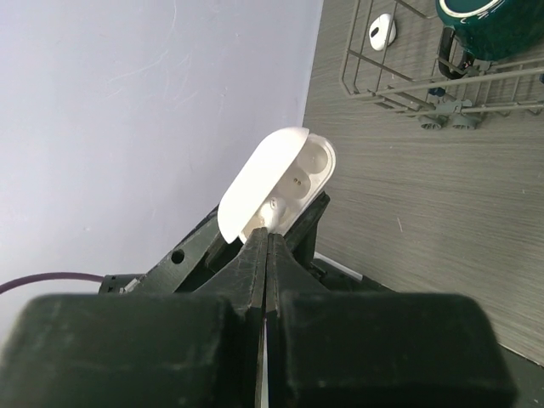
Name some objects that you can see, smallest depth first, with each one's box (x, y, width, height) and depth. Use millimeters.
- white earbud: [258, 197, 29, 36], 160 mm
- dark green mug: [436, 0, 108, 79], 318 mm
- metal wire dish rack: [340, 0, 204, 130], 463 mm
- white earbud: [369, 14, 28, 37], 542 mm

